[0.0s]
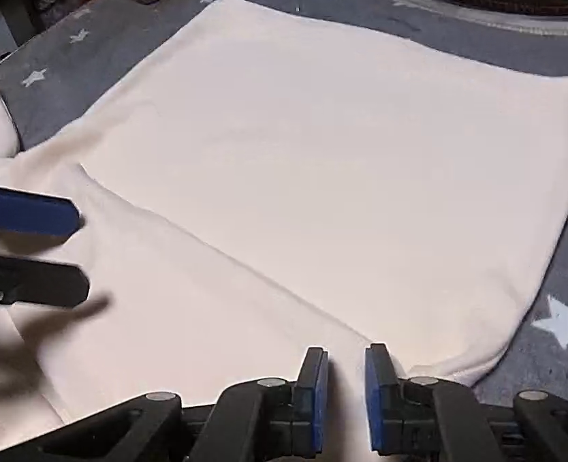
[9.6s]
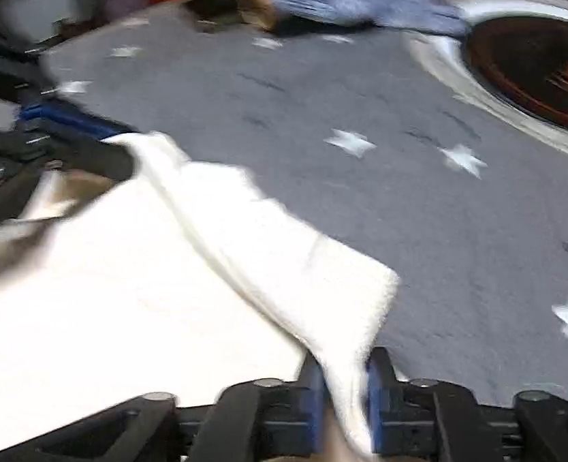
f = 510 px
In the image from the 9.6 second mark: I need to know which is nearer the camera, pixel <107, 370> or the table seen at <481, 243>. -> pixel <107, 370>
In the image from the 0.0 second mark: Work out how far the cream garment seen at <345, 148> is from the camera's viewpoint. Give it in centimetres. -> 24.4
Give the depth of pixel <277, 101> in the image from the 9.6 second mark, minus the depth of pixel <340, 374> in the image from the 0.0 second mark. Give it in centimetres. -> 17.7
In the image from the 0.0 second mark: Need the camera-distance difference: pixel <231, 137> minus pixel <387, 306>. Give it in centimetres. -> 8.2
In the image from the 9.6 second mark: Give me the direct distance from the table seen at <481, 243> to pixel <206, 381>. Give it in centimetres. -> 15.4
